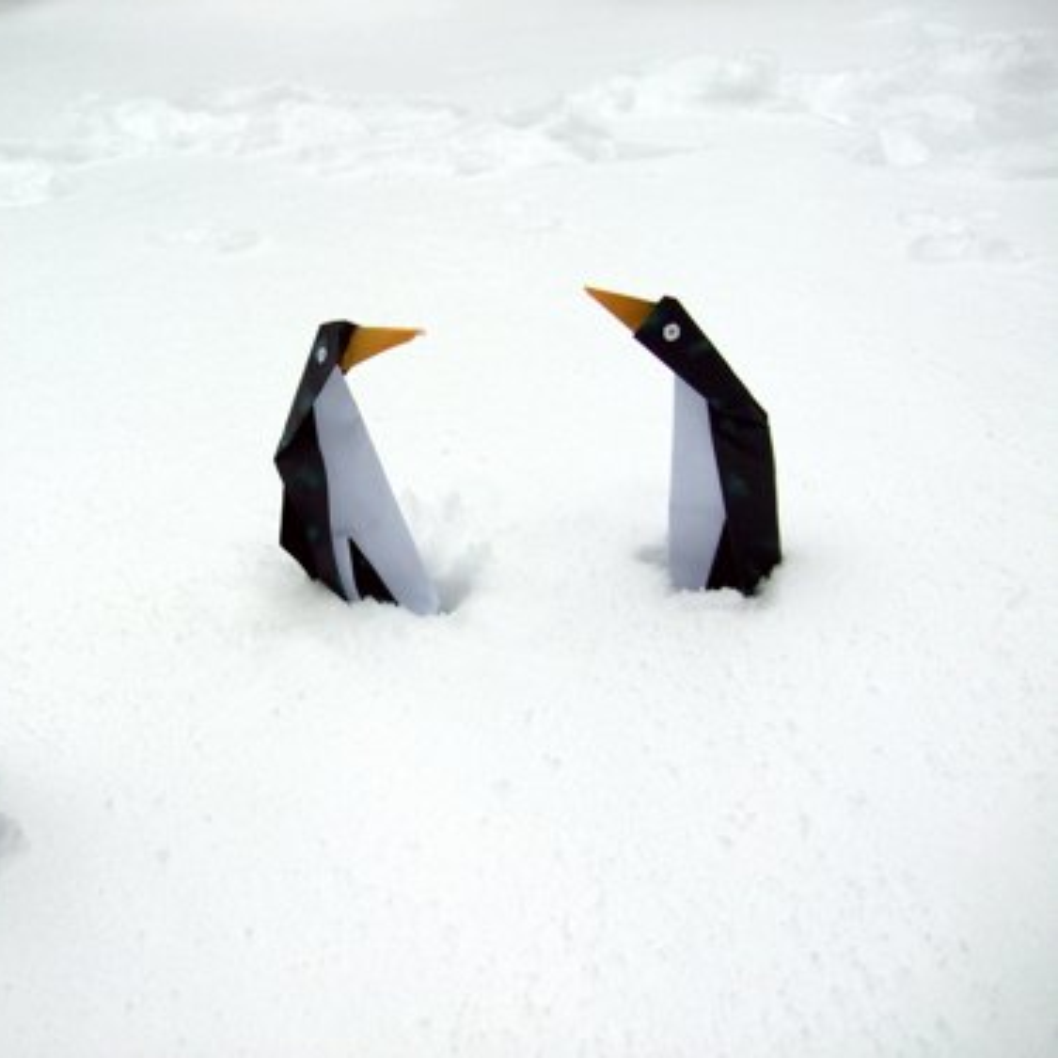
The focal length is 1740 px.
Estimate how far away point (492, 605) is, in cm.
68.1
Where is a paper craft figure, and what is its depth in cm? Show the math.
Location: (709, 455)
Opposite edges: (667, 297), (749, 593)
Size in the image = √((749 - 667)² + (593 - 297)²) = 307 px
Real size ≈ 11.5 cm
Depth = focal length × real size / size in the image = 1740 × 11.5 / 307 = 65.2 cm
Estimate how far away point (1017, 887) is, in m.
0.557
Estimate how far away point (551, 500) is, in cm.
74.8
